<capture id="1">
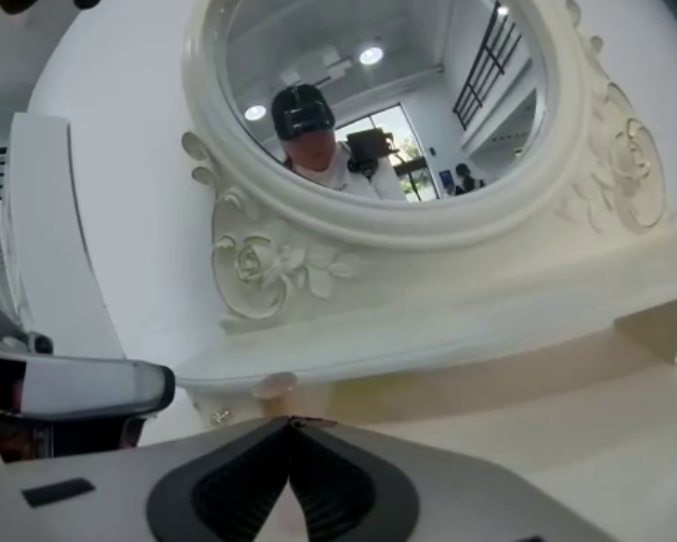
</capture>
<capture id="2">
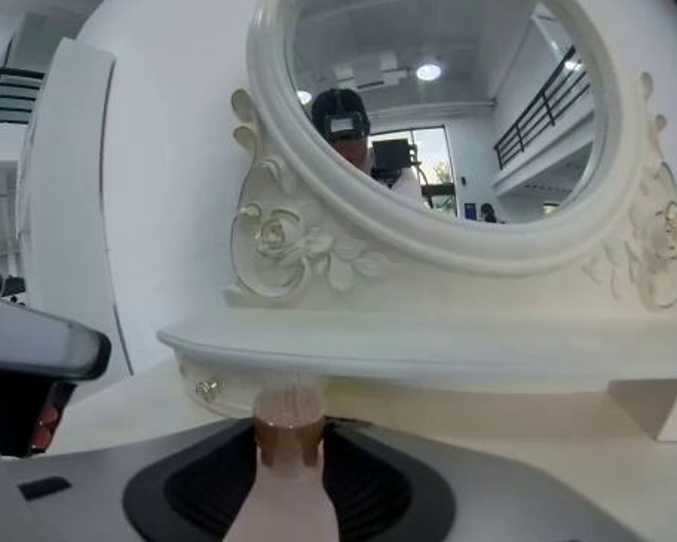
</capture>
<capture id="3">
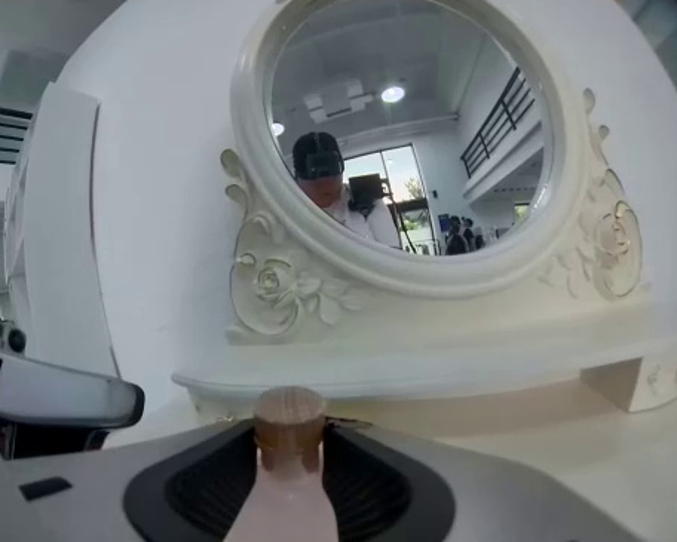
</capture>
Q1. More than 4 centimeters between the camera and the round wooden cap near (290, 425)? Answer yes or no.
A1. Yes.

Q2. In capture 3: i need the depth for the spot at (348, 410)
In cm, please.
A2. 18.4

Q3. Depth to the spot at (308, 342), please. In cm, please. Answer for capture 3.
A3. 31.2

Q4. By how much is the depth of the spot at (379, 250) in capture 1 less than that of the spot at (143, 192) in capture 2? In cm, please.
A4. 17.9

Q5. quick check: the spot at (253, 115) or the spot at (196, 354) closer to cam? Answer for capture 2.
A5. spot at (196, 354)

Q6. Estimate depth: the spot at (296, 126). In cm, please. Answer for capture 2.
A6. 25.0

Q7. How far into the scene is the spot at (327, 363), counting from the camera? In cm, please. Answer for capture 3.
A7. 23.5

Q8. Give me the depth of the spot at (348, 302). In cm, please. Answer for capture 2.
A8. 27.0

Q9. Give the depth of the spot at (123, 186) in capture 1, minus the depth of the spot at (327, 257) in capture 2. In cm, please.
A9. 12.8

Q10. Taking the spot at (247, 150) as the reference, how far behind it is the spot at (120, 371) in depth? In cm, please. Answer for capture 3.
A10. 19.2

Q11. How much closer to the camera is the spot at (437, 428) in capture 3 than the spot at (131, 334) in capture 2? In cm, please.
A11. 32.4

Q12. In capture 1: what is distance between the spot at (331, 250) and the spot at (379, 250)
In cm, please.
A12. 5.4

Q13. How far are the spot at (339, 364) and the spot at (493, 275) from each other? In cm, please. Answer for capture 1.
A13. 19.5

